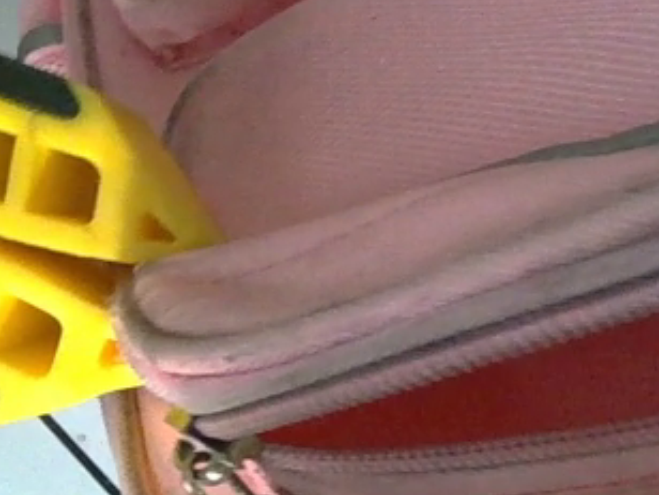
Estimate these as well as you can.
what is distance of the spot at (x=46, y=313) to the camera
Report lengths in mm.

The depth of the spot at (x=46, y=313) is 136 millimeters.

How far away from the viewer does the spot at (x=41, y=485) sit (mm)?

The spot at (x=41, y=485) sits 306 millimeters from the camera.

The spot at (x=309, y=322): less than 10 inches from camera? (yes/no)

yes

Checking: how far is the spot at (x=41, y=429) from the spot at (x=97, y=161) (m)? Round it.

The actual distance between the spot at (x=41, y=429) and the spot at (x=97, y=161) is close to 0.22 meters.

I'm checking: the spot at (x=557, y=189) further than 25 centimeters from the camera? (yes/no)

no

